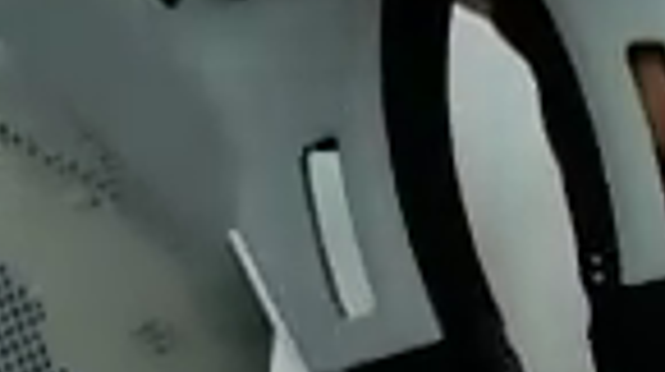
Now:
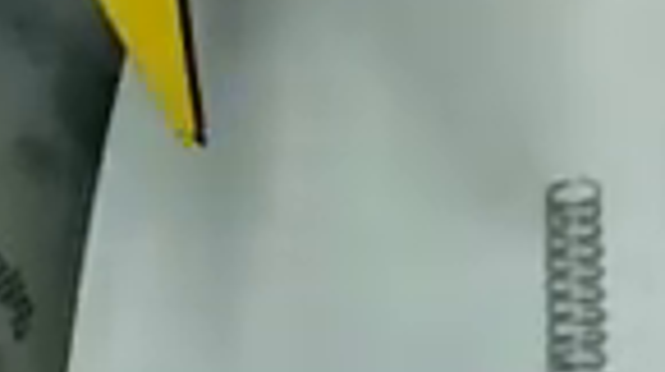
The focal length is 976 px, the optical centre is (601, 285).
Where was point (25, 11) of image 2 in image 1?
[173, 207]
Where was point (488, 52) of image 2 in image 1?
out of view
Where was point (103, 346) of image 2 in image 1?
out of view
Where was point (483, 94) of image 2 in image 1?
out of view
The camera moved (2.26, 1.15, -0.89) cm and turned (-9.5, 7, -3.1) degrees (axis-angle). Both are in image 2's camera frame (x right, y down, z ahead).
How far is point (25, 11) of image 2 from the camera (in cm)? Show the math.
Match in image 1: (173, 207)
Lens distortion: too large to triangulate
Depth ~ 28.5 cm
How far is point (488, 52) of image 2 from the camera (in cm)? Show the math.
Match in image 1: out of view, so can't triangulate
Depth ~ 29.7 cm
